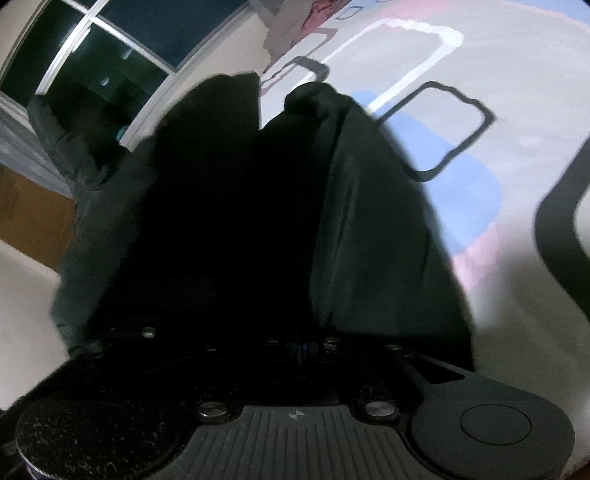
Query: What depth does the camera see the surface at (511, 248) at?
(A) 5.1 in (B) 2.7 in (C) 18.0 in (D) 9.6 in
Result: (A)
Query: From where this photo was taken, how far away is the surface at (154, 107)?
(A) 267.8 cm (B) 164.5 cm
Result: (B)
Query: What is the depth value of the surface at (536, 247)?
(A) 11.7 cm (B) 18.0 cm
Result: (A)
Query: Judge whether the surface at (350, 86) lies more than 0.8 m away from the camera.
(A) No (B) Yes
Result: (A)
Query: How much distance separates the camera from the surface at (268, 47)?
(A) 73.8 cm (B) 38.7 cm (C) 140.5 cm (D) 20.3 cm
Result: (C)
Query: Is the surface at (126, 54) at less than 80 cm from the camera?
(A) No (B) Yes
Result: (A)
